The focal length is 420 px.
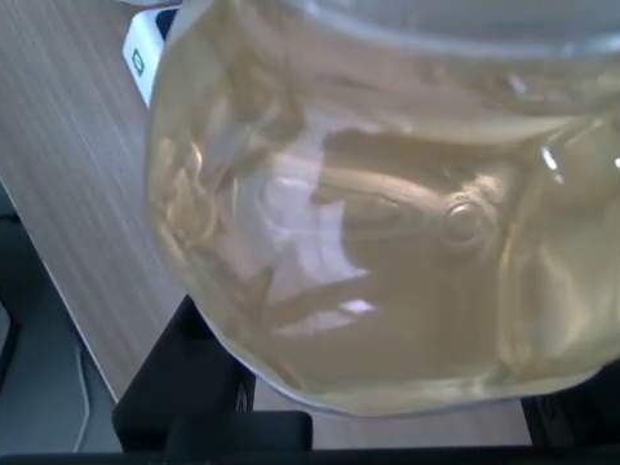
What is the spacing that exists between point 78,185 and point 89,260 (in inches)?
2.23

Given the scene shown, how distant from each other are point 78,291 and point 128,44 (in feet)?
0.638

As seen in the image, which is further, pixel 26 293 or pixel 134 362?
pixel 26 293

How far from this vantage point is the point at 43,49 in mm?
331

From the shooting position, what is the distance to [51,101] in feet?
1.063

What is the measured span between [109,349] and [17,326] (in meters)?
0.710

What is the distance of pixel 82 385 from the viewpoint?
879 mm

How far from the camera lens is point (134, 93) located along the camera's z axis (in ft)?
1.166

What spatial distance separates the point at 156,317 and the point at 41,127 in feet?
0.528

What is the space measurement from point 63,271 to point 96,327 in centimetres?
4.4

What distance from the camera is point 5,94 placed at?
1.021ft

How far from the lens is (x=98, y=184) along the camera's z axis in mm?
324

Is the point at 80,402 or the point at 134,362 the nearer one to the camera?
the point at 134,362

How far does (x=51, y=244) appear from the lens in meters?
0.299

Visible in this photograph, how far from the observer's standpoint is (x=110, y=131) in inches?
13.34

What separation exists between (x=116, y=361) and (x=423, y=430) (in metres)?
0.277

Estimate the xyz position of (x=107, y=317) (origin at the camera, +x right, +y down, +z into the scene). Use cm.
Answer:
(-14.1, 5.9, 30.4)

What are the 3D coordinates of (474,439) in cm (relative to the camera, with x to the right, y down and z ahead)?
(16.2, 20.4, 40.4)

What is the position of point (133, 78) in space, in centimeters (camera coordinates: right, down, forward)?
(-14.6, -12.8, 35.8)

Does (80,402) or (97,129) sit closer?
(97,129)

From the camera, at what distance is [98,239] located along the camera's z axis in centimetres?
31.4
